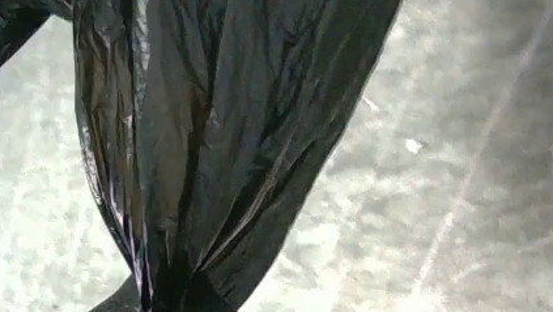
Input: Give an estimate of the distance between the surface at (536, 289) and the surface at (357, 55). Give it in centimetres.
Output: ~14.7 cm
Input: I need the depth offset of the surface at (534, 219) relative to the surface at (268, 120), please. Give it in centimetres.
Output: ~11.5 cm
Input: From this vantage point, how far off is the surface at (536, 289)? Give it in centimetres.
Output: ~22.1 cm
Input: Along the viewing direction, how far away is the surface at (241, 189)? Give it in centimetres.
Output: ~10.9 cm
